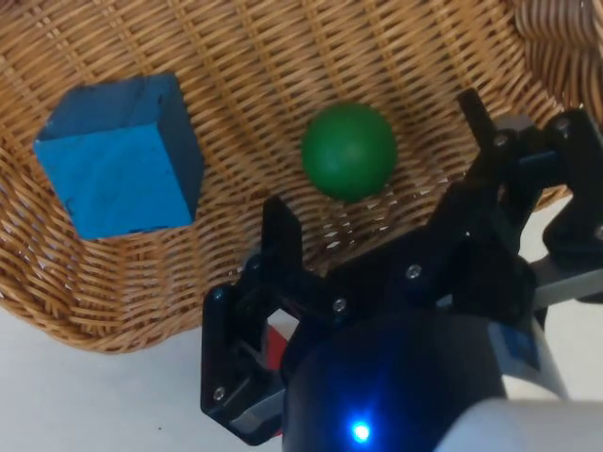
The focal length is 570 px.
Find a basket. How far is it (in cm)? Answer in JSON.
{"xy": [258, 65], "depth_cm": 25.7}
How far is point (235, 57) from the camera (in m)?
0.255
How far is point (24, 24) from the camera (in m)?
0.244
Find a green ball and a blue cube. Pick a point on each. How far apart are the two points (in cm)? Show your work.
Green ball: at (349, 143), depth ~ 23.6 cm
Blue cube: at (118, 151), depth ~ 22.2 cm
Gap in the image plane ~ 9.0 cm
Depth gap = 23.6 - 22.2 = 1.4 cm
Distance = sqrt(gap in the image plane**2 + depth gap**2) = sqrt(9.0**2 + 1.4**2) = 9.1 cm
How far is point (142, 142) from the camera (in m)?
0.220
